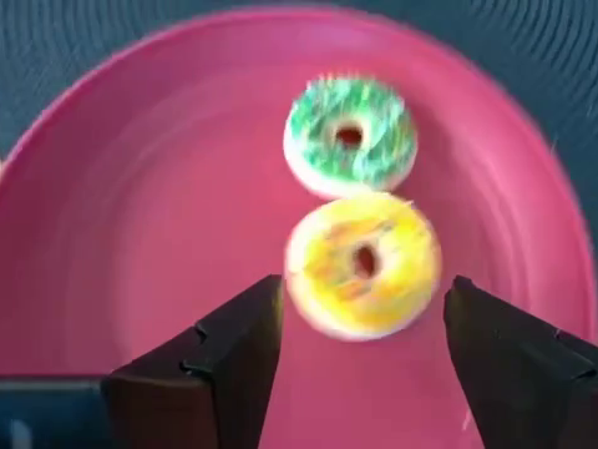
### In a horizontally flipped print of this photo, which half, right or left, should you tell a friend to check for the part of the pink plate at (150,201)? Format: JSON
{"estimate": "right"}

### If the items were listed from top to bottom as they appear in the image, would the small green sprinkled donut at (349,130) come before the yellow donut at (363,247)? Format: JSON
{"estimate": "yes"}

